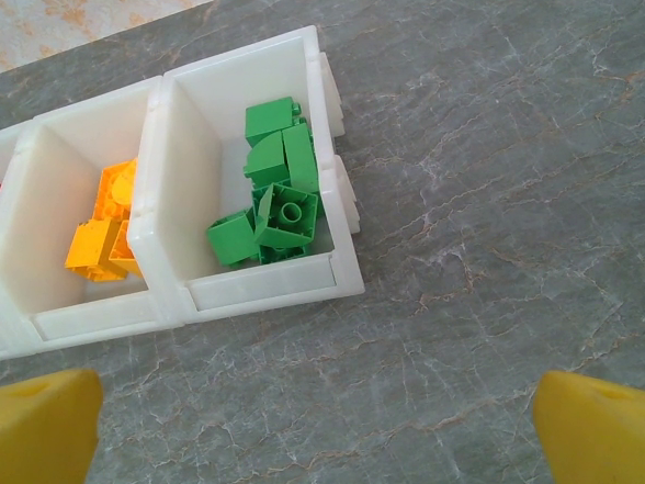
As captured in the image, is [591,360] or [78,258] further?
[78,258]

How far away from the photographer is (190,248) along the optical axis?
0.928 feet

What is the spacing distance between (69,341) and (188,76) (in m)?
0.20

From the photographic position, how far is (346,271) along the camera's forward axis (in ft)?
0.80

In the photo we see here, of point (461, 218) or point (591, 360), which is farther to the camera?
point (461, 218)

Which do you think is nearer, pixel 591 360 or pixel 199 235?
pixel 591 360

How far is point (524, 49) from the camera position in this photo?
330 millimetres

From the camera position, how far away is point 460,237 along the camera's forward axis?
27.9cm

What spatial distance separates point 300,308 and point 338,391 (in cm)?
5.9

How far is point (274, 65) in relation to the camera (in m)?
0.31

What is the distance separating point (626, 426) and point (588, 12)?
1.211 ft

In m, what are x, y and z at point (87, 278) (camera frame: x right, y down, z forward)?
(-0.186, 0.029, 0.336)

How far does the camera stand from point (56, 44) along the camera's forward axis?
558 mm

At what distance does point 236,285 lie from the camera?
0.855 ft

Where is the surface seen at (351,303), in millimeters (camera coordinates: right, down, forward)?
(19, 40, 280)

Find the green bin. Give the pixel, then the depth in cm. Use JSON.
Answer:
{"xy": [271, 289], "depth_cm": 26.0}

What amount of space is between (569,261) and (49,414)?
0.26m

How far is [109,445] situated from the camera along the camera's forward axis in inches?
11.23
